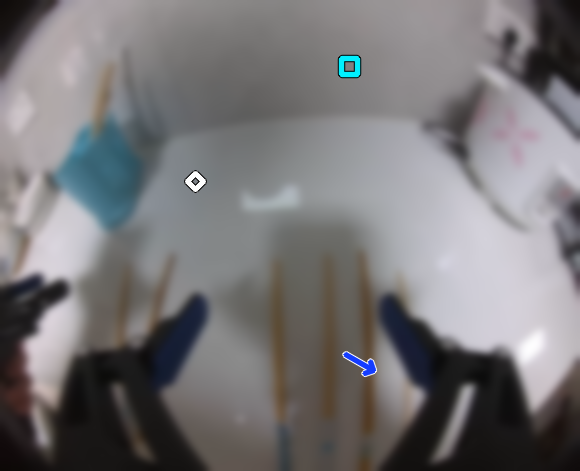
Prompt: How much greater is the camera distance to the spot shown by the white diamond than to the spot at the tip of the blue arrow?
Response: Something like 12.8 centimetres.

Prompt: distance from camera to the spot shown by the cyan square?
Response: Around 26.5 centimetres.

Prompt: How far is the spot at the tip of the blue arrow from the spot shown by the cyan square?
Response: About 39.7 centimetres.

